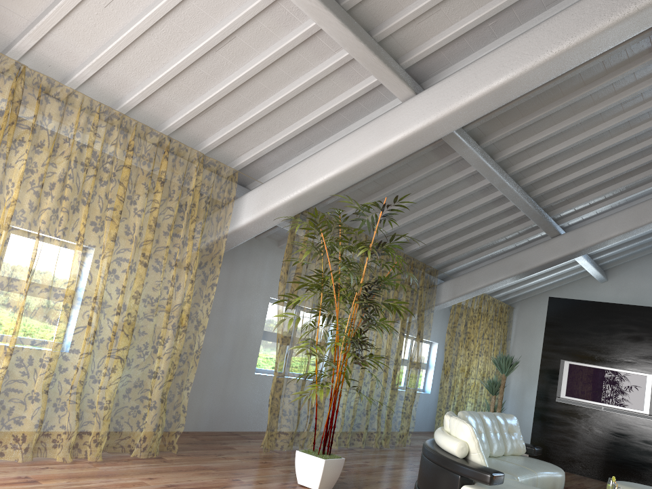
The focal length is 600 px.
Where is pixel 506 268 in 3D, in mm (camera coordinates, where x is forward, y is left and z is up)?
(8565, -2584, -339)

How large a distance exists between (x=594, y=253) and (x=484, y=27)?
657 centimetres

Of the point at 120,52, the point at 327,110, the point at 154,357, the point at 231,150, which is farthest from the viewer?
the point at 154,357

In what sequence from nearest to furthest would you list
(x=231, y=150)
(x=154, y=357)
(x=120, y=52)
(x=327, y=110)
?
(x=120, y=52) < (x=327, y=110) < (x=231, y=150) < (x=154, y=357)

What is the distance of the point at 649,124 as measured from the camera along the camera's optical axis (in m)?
6.46

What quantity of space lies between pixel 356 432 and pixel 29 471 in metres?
7.69

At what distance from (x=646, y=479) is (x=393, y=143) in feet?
21.8

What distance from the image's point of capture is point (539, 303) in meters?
11.4

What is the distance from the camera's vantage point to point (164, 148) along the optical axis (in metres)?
10.3

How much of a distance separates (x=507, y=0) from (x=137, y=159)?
7248mm

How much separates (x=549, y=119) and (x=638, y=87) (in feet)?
2.78

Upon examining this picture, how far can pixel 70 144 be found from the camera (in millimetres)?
10291

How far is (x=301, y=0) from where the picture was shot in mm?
3778

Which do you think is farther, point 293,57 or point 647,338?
point 647,338

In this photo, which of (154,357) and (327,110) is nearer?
(327,110)

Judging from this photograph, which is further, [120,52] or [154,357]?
[154,357]

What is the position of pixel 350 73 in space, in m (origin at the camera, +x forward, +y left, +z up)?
(4.87, -0.20, 1.38)

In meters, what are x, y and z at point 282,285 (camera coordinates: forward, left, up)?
(12.91, 0.92, -0.87)

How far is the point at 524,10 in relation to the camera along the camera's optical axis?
4.60 metres

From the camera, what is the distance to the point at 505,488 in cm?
432

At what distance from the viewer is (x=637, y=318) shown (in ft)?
29.1

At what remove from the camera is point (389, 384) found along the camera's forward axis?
1191cm

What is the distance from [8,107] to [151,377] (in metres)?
10.7
